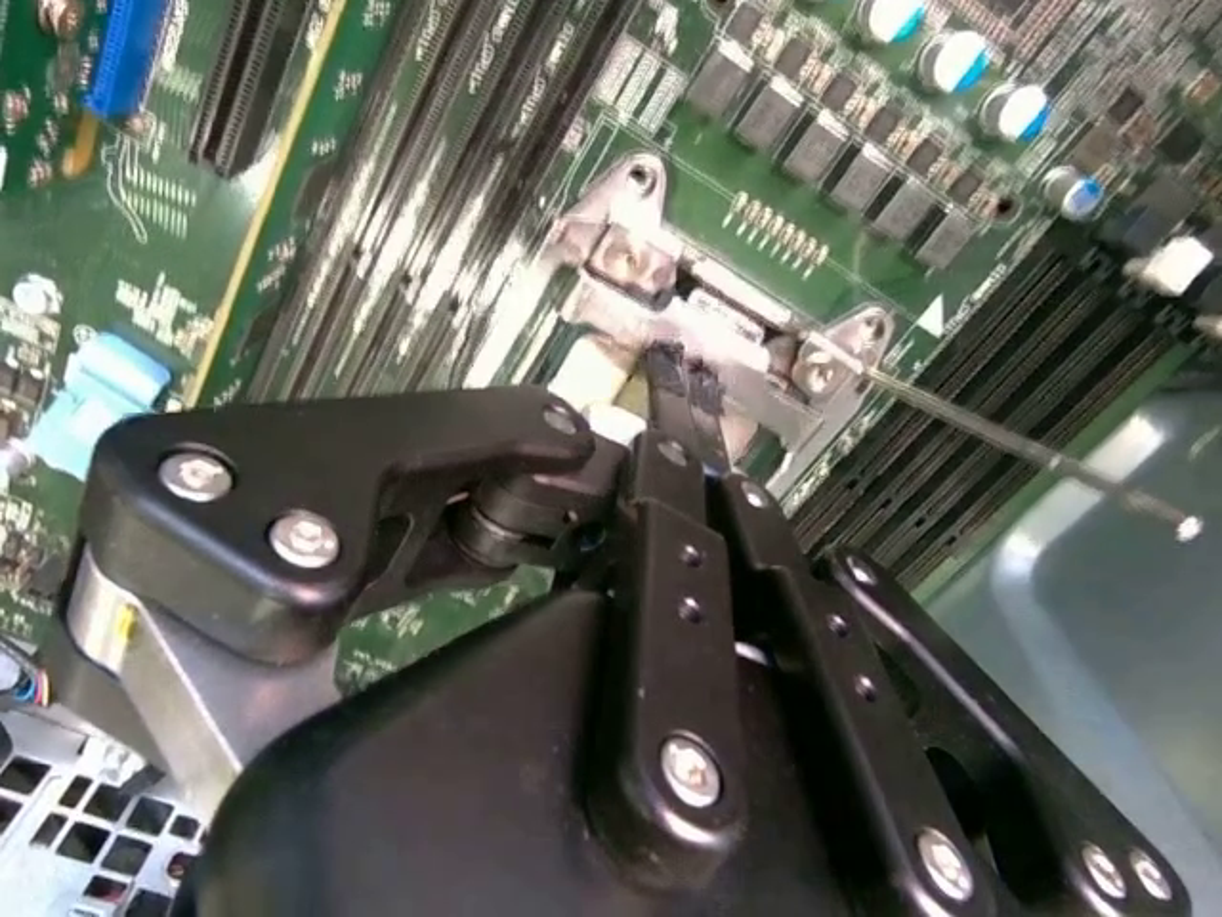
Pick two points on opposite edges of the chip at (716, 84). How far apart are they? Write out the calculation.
Actual span ≈ 1.2 cm
Opposite edges: (700, 111), (740, 48)
Span in pixels = √((740 - 700)² + (111 - 48)²) = 75 px
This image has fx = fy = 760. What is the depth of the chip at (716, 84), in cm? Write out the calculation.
Depth = focal length · actual span / span in pixels = 760 · 1.2 / 75 = 12.2 cm
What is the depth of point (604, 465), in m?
0.120
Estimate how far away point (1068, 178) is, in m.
0.135
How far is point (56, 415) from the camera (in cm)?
16.0
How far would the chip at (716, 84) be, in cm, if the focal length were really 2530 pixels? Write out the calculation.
Depth = focal length · actual span / span in pixels = 2530 · 1.2 / 75 = 40.5 cm
